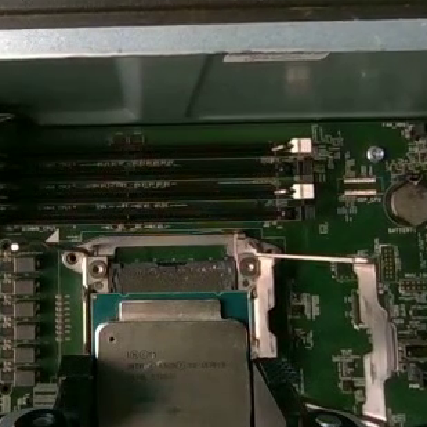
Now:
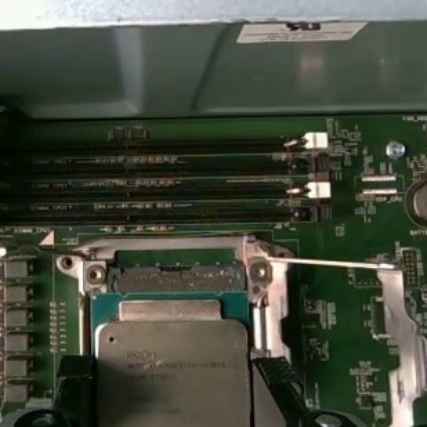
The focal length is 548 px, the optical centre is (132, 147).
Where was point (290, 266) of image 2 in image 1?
[277, 260]
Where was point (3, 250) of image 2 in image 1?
[12, 247]
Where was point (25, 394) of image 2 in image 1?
[33, 379]
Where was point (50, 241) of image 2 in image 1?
[55, 238]
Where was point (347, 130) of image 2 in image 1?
[330, 136]
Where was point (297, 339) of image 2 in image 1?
[284, 329]
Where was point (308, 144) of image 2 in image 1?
[294, 149]
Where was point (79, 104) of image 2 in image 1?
[82, 112]
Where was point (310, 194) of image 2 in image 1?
[295, 195]
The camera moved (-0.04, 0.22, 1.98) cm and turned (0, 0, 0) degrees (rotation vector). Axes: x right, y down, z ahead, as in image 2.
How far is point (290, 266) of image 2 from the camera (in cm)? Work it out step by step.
Same point in image 1: (277, 260)
Lens distortion: small
With the camera's turn undone = (277, 260) rotated by (0, 0, 0) degrees = (277, 260)
Shift in x = 277 - 290 = -13 px
Pixels from centre = 277 - 132 = 145 px
Depth = (focal length * move right - pixels from centre * move ahead) / shift = (548 * (-0.04) - 145 * 1.98) / (-13) = (-21.92 - 287.1) / (-13) = -309.02 / (-13) = 23.8 cm
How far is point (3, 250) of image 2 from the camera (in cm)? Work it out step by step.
Same point in image 1: (12, 247)
Lens distortion: small
With the camera's turn undone = (12, 247) rotated by (0, 0, 0) degrees = (12, 247)
Shift in x = 12 - 3 = 9 px, too small to triangulate
Estimated depth ~ 24.2 cm
